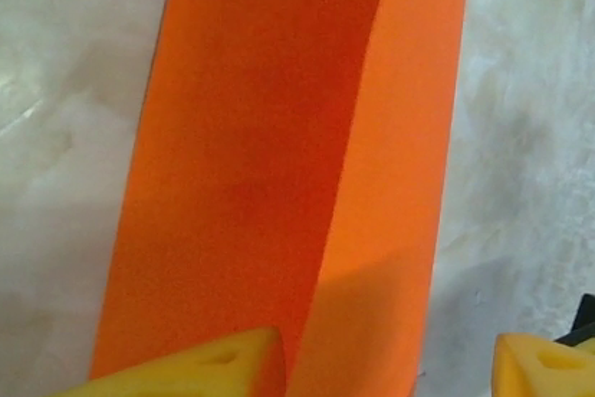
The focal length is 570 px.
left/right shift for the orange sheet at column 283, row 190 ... Left 0.8 inches.
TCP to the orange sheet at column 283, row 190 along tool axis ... 1.1 inches.
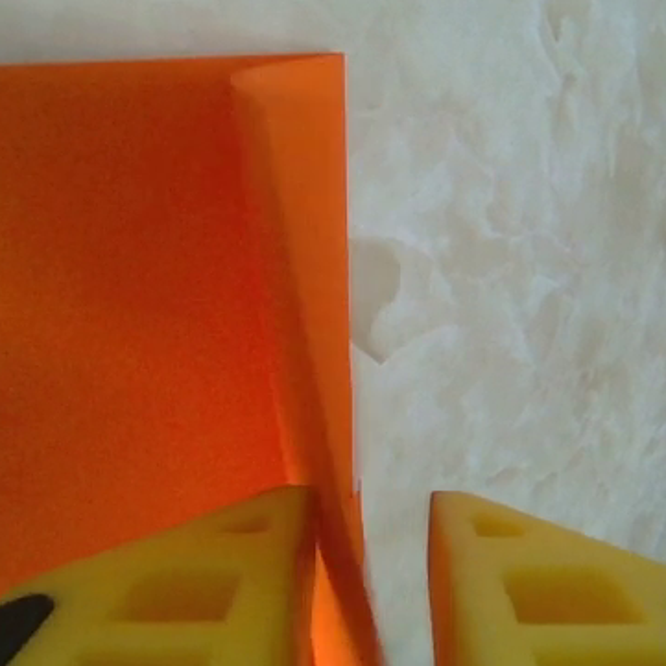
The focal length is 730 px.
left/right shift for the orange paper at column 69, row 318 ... Left 1.8 inches.
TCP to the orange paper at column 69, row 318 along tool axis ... 0.9 inches.
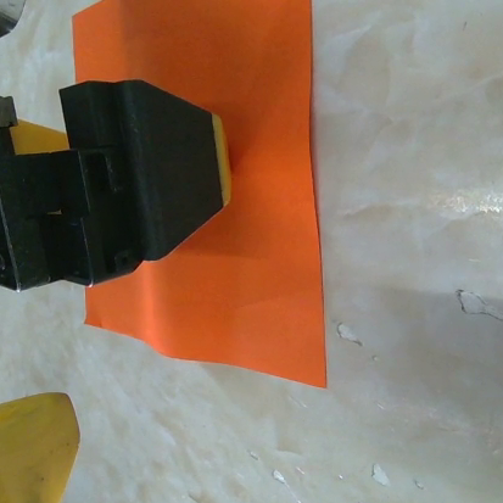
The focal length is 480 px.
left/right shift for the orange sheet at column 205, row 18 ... Left 1.9 inches.
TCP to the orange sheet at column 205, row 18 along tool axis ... 6.9 inches.
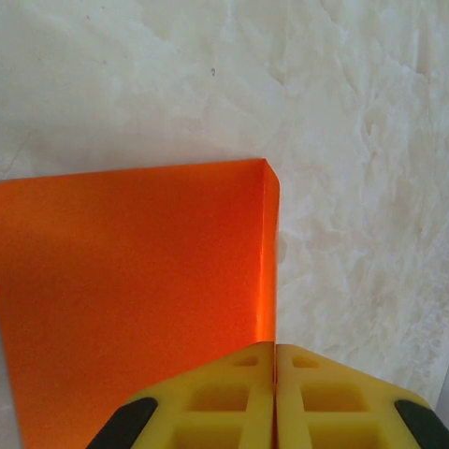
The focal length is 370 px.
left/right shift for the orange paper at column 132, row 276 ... Left 1.6 inches.
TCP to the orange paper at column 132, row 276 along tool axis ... 0.8 inches.
